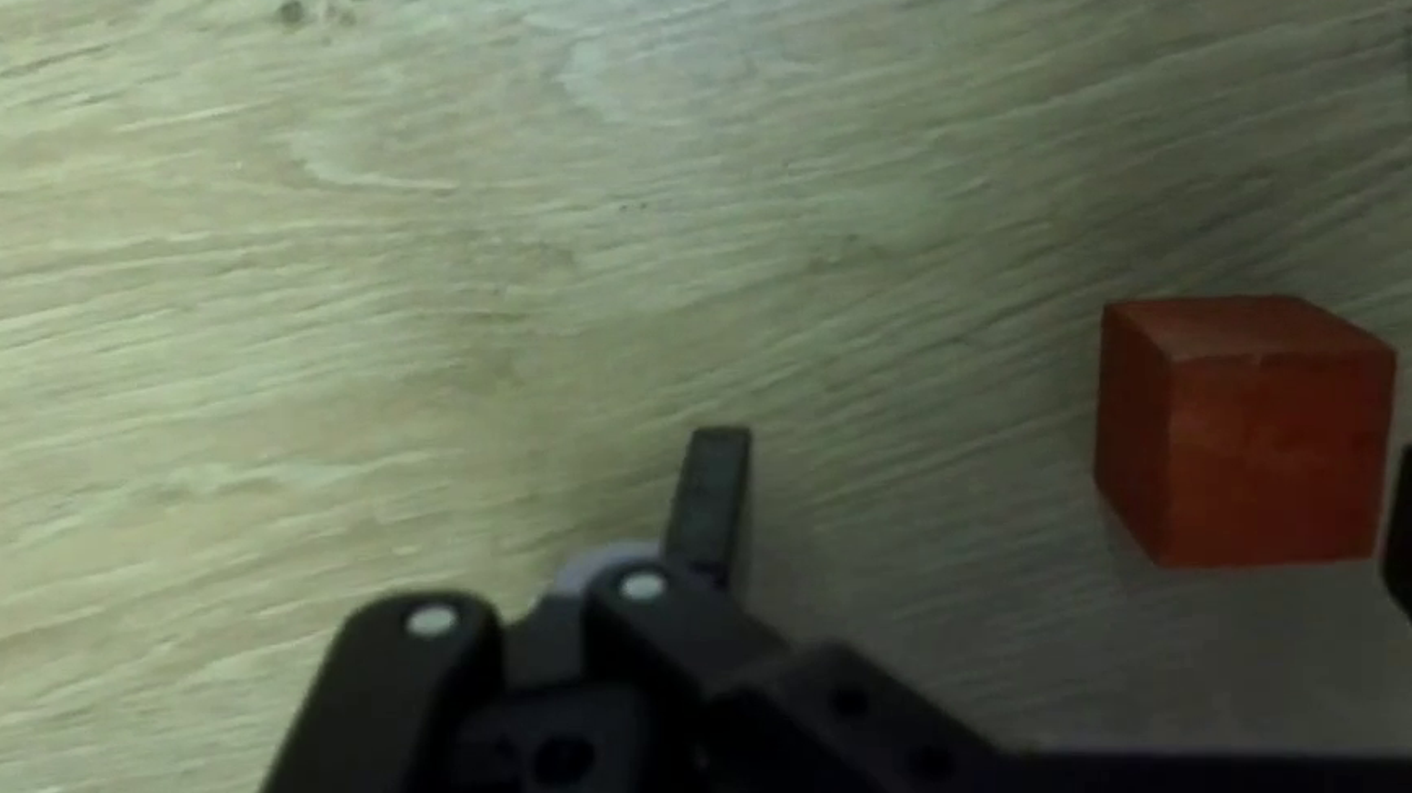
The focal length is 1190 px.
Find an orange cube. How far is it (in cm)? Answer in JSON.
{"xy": [1245, 388], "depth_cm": 18.8}
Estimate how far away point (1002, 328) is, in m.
0.229
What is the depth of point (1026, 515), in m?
0.241
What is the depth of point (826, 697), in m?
0.092
